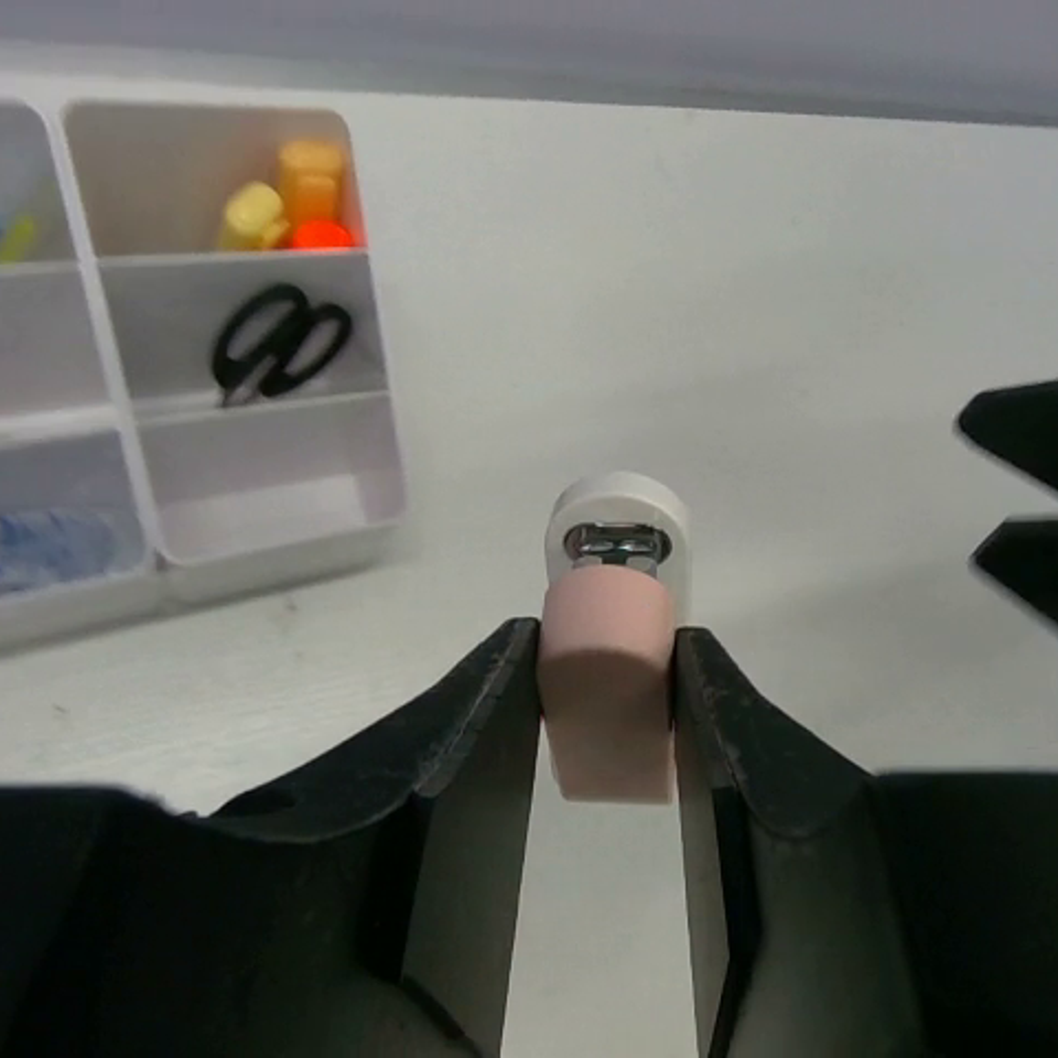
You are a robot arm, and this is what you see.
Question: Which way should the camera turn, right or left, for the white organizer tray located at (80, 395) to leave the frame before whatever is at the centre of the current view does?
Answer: Right

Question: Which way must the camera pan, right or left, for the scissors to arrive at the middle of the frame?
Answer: Left

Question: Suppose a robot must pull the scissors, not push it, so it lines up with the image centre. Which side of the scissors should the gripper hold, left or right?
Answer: Right

